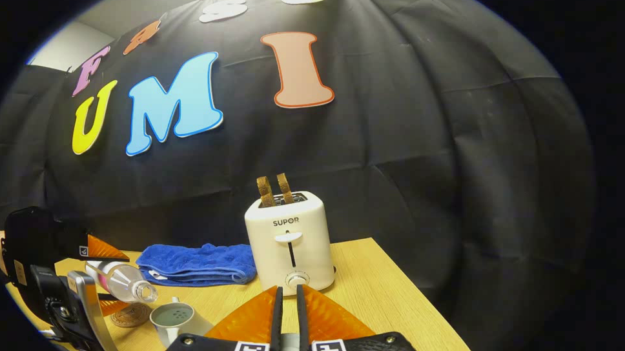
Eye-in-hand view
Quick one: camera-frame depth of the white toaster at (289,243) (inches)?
10.4 inches.
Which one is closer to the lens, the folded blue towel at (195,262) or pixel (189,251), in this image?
The folded blue towel at (195,262).
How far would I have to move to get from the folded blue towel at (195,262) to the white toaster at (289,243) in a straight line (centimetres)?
26.4 centimetres.
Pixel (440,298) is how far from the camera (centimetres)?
39.4 centimetres.
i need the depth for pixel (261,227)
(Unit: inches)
10.4 inches.
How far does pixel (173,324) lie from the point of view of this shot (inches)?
4.7 inches.
